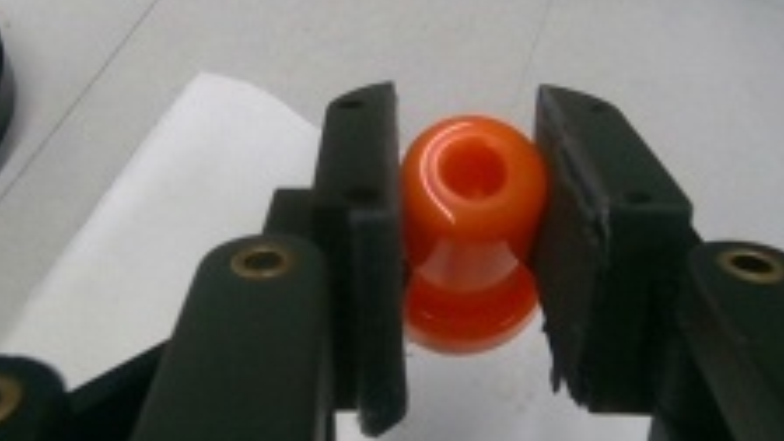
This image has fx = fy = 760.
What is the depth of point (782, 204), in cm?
18.8
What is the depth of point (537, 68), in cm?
19.7
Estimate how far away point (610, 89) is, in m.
0.198
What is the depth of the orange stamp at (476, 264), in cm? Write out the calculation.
Actual span ≈ 3.2 cm
Endpoints: (476, 117), (476, 351)
Span in the image = 351 - 117 = 234 px
Depth = focal length * actual span / span in the image = 760 * 3.2 / 234 = 10.4 cm
